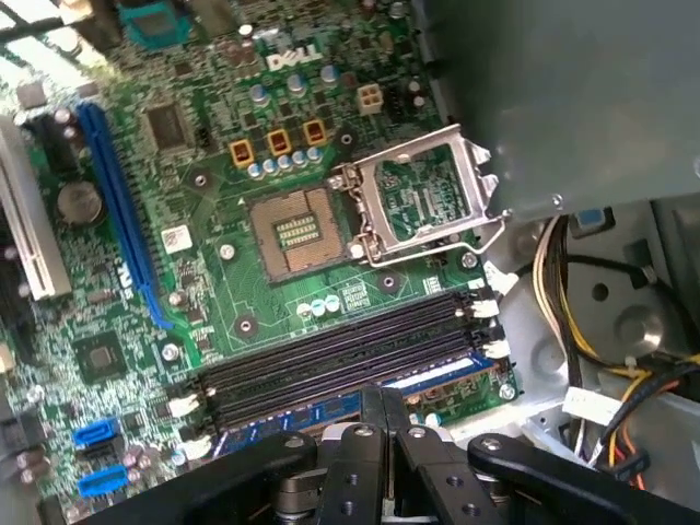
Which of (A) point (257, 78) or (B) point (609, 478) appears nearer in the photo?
(B) point (609, 478)

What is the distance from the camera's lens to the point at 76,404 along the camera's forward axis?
0.211 meters

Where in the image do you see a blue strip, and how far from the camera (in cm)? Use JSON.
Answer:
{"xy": [318, 413], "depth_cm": 20.2}

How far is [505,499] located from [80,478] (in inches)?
8.21

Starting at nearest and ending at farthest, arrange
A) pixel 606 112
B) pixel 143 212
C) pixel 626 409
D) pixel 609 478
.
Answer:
pixel 609 478 < pixel 606 112 < pixel 626 409 < pixel 143 212

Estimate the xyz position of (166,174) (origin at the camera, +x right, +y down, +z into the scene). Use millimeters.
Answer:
(-91, -46, 212)

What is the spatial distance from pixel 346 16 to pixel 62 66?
14.0 cm

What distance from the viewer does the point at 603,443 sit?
0.661 feet

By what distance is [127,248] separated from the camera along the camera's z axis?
0.202 meters

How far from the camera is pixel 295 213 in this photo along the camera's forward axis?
0.706ft

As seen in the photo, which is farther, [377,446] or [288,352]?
[288,352]

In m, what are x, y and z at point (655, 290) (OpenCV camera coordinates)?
(0.173, 0.013, 0.243)

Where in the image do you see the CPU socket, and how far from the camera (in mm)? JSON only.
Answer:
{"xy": [298, 232], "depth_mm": 217}

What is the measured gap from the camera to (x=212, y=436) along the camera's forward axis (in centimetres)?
20.5

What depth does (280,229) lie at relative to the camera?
0.708ft

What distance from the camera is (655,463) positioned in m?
0.208

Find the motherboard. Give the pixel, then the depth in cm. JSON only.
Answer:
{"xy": [111, 329], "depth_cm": 21.1}

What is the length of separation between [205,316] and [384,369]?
0.306 ft

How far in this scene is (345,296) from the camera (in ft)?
0.721

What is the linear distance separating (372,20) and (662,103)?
0.512 feet
